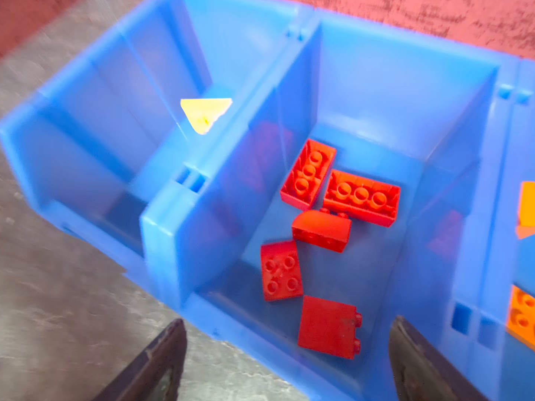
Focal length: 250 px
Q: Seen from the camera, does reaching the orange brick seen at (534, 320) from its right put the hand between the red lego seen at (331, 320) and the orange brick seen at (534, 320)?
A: No
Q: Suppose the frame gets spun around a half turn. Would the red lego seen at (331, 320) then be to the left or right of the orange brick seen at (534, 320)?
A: Right
